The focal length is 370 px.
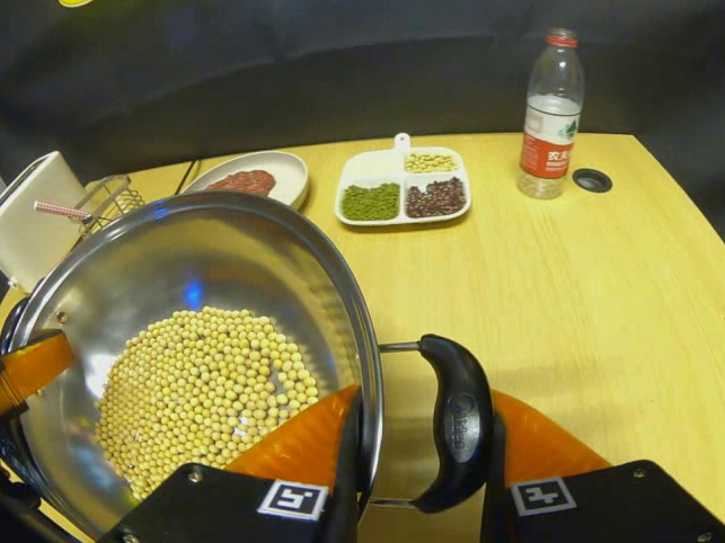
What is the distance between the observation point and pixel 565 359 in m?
0.25

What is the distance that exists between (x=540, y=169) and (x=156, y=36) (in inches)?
24.36

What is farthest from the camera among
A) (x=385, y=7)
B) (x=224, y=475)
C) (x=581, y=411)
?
(x=385, y=7)

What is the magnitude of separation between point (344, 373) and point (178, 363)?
0.415 feet

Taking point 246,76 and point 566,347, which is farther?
point 246,76

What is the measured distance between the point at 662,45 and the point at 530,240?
428 millimetres

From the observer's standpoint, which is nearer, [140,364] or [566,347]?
[140,364]

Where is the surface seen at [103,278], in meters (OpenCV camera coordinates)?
(-0.198, 0.011, 0.224)

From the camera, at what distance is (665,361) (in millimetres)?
218

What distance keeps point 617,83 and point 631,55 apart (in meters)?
0.06

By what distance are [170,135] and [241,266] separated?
520 mm

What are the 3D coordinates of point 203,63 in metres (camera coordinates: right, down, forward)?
(-0.264, -0.355, 0.442)

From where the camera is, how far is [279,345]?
210 mm

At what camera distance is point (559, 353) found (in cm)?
25.8

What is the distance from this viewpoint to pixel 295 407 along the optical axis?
0.19 meters

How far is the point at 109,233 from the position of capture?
8.57 inches

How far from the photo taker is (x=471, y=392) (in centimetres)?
10.6

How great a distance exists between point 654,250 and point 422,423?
1.023 ft

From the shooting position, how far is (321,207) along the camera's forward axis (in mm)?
446

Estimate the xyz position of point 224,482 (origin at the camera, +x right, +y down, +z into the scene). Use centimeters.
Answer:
(-3.5, 5.8, 6.9)

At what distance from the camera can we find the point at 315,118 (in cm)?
52.2

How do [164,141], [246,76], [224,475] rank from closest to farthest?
1. [224,475]
2. [246,76]
3. [164,141]

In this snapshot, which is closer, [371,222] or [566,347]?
[566,347]
